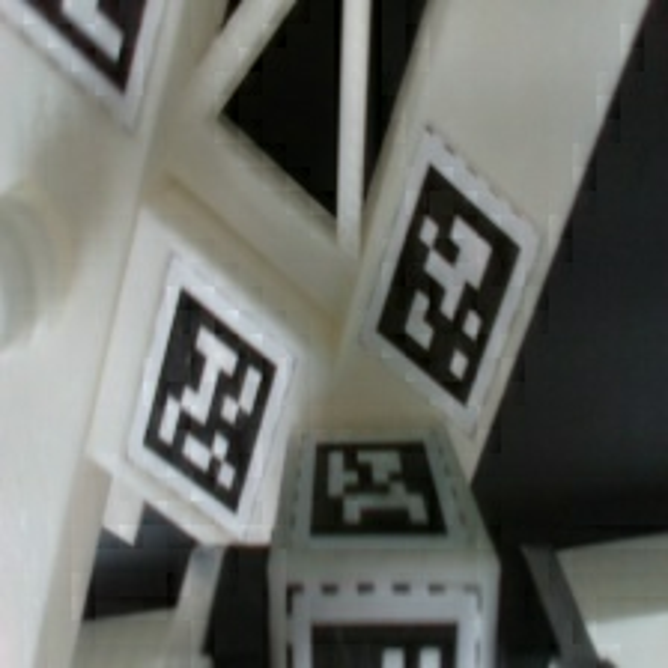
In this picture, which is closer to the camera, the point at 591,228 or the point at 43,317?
the point at 43,317

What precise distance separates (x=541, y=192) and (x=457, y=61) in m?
0.02

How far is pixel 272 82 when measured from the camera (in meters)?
0.15

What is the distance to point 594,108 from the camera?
8.6 cm

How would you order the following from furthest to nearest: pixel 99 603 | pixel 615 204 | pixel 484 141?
pixel 99 603 → pixel 615 204 → pixel 484 141

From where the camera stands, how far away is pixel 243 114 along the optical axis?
5.89 inches

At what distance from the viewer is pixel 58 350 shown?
8.9cm

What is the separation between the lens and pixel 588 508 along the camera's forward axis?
192 mm

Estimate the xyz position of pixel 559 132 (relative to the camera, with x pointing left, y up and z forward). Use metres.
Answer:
(-0.040, 0.020, 0.087)

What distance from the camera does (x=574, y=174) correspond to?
0.09 meters

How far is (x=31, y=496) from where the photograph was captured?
0.305ft

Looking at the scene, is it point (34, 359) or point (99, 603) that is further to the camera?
point (99, 603)

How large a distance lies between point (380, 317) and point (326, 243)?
1.4 cm

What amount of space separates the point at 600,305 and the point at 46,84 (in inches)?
7.16

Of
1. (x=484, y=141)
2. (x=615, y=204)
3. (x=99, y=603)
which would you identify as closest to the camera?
(x=484, y=141)

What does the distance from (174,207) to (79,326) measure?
0.071ft

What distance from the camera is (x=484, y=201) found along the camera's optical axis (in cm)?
8.8

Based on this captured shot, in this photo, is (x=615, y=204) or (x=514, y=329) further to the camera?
(x=615, y=204)

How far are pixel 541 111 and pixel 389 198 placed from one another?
0.03 metres

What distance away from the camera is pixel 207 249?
0.09 m

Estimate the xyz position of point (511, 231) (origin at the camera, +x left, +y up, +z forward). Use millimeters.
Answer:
(-33, 10, 90)

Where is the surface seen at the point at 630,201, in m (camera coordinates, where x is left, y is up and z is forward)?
(-0.107, 0.026, 0.173)

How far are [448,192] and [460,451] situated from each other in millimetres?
30
